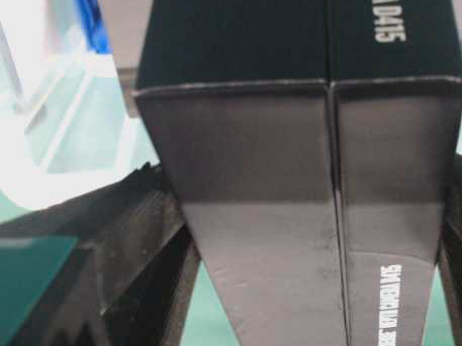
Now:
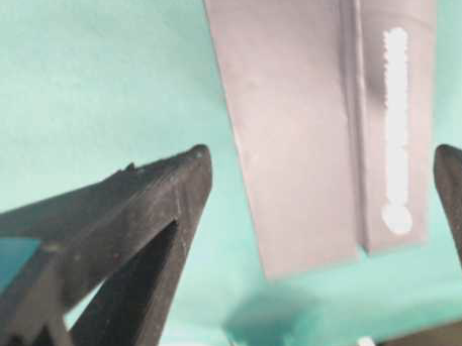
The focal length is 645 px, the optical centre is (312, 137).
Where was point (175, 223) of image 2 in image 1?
on the gripper
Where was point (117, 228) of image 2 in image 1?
on the gripper
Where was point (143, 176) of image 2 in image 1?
on the gripper
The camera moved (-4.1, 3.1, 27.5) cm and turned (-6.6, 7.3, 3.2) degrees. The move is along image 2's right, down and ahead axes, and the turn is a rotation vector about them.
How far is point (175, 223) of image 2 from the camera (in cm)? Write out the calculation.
Same point in image 1: it moves with the camera, so can't triangulate
Depth by eye ~ 14.5 cm
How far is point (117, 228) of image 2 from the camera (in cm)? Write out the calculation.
Same point in image 1: it moves with the camera, so can't triangulate
Depth by eye ~ 11.2 cm
